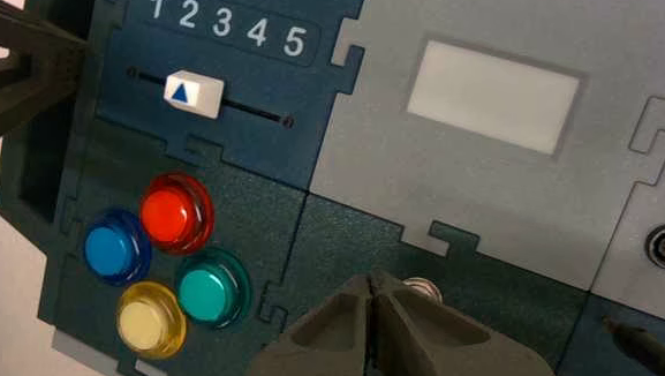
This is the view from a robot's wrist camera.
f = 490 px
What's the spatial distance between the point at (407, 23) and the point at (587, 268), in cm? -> 9.9cm
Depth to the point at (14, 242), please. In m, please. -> 0.337m
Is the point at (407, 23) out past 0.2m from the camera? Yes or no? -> no
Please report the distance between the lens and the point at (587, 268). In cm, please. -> 15.3cm
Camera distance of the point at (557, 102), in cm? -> 15.3cm
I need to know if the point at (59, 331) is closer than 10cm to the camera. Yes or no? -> no
